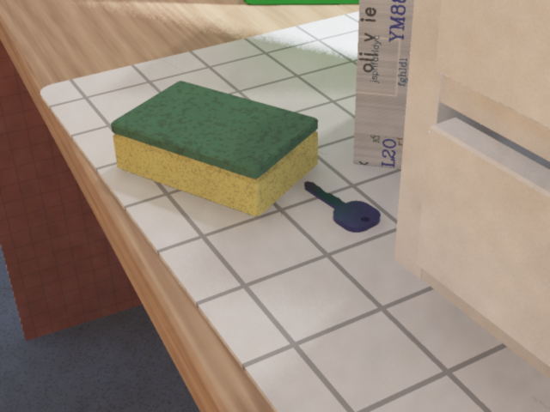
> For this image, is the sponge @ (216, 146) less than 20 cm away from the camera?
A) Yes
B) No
B) No
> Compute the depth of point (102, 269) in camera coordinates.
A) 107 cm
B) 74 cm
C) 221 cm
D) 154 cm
D) 154 cm
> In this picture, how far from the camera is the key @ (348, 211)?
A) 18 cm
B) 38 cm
B) 38 cm
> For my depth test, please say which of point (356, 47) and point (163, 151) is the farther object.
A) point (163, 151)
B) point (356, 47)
B) point (356, 47)
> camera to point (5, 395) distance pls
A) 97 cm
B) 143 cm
B) 143 cm
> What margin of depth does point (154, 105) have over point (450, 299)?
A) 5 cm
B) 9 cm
B) 9 cm
